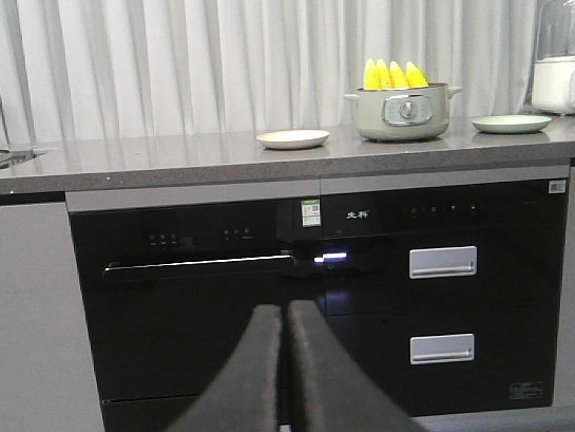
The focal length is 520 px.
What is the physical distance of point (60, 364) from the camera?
1316 mm

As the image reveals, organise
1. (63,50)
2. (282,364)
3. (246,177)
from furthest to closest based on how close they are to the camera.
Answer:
(63,50) → (246,177) → (282,364)

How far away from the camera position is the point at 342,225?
126.9cm

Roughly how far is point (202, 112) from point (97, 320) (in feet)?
2.63

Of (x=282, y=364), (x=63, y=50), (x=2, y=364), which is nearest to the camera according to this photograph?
(x=282, y=364)

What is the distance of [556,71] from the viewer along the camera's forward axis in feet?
5.35

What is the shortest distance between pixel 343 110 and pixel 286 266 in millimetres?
731

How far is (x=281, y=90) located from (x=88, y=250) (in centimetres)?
85.9

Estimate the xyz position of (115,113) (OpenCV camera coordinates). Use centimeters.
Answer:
(-58.8, -35.0, 180.1)

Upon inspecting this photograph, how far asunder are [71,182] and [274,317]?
1203 mm

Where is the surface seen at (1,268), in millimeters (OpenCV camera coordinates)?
(-664, 122, 1231)

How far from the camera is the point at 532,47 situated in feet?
5.75

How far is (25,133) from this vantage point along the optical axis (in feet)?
6.03

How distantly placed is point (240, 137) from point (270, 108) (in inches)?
8.66

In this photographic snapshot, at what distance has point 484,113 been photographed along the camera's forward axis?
72.09 inches

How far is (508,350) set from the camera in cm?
138.2

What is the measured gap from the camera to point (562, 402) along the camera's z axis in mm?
1434

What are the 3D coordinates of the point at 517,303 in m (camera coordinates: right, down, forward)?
(0.576, 0.220, 1.342)

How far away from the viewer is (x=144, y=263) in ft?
4.15

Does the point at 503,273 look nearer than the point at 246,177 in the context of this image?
No

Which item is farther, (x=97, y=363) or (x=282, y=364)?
(x=97, y=363)

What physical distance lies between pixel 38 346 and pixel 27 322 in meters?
0.07

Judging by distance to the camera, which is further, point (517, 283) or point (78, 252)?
point (517, 283)
